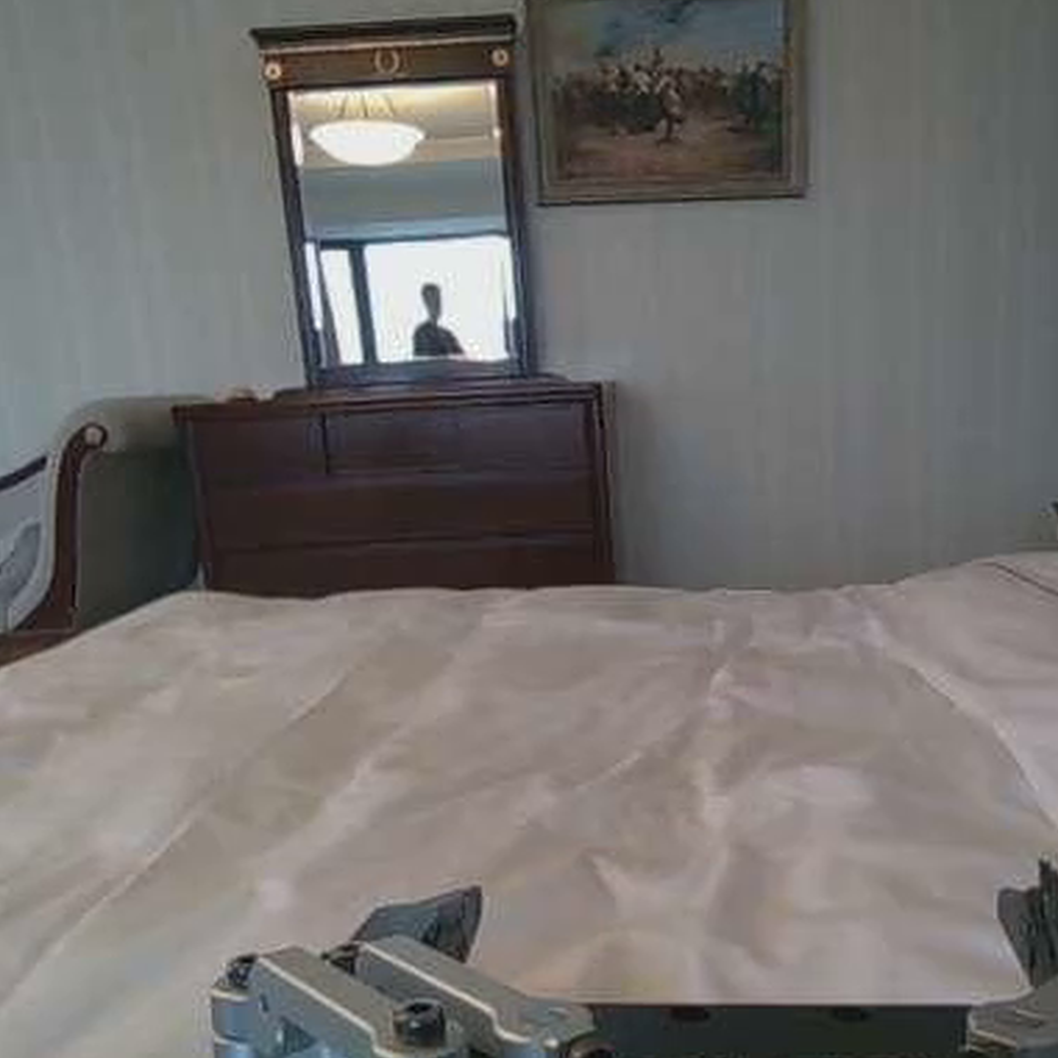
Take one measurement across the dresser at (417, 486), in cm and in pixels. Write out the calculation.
Actual size: about 113.5 cm
Edge pixels: (196, 495), (608, 480)
Size in the image = sqrt((608 - 196)^2 + (495 - 480)^2) = 412 px
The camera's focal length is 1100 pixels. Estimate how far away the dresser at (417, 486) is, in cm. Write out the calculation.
Depth = focal length * actual size / size in the image = 1100 * 113.5 / 412 = 303.0 cm
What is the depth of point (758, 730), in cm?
96.2
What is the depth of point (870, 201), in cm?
325.2
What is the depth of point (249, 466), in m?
2.97
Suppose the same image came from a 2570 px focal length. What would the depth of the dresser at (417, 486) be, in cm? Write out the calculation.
Depth = focal length * actual size / size in the image = 2570 * 113.5 / 412 = 708.0 cm
